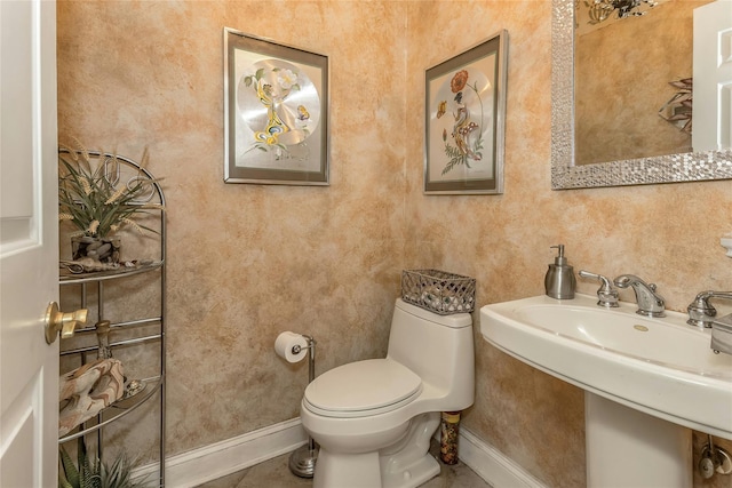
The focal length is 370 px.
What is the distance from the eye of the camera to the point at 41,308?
59 centimetres

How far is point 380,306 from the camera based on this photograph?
202cm

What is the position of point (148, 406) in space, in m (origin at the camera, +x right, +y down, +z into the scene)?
(-0.87, 0.65, 1.49)

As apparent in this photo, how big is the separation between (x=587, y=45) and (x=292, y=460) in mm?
2000

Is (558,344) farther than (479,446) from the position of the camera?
No

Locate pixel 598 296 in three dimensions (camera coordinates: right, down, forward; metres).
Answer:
(0.72, 0.16, 1.15)

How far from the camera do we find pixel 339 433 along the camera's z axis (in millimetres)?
1278

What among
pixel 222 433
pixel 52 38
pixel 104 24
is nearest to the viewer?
pixel 52 38

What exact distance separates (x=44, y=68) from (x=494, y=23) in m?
1.53

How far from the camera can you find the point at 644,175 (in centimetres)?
108

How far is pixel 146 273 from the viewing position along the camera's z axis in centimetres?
146

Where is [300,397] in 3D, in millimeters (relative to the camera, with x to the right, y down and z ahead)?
(-318, 742, 1805)

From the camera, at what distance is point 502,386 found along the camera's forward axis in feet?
5.06

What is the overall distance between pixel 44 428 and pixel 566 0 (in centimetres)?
178

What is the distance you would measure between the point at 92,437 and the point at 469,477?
1.51 meters

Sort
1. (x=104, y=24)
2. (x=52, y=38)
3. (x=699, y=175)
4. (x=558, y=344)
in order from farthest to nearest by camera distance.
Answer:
(x=104, y=24)
(x=699, y=175)
(x=558, y=344)
(x=52, y=38)

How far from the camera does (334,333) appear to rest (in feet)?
6.16

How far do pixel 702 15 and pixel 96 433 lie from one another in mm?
2338

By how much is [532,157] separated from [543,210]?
0.21 m

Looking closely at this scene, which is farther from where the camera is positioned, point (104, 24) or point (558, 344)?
point (104, 24)

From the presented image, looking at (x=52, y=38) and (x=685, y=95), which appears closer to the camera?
(x=52, y=38)

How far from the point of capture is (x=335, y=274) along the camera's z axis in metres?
1.87

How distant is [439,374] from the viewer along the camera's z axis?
5.01 ft
